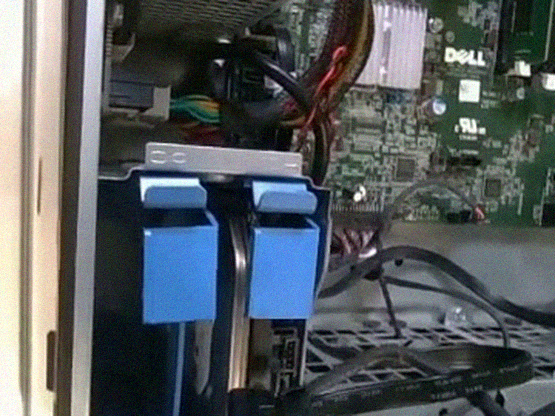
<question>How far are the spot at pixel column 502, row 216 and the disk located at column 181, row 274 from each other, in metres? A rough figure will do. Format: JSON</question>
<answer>{"answer_m": 0.26}</answer>
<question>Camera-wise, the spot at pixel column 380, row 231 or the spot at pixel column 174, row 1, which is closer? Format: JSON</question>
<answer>{"answer": "spot at pixel column 174, row 1"}</answer>
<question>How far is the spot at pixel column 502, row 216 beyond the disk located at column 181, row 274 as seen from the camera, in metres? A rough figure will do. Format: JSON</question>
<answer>{"answer_m": 0.20}</answer>
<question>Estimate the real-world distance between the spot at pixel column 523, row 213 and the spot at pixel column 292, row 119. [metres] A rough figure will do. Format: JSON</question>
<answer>{"answer_m": 0.18}</answer>
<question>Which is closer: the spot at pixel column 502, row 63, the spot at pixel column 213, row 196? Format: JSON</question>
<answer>{"answer": "spot at pixel column 213, row 196"}</answer>
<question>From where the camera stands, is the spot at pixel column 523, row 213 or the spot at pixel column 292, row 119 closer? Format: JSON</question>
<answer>{"answer": "spot at pixel column 292, row 119"}</answer>
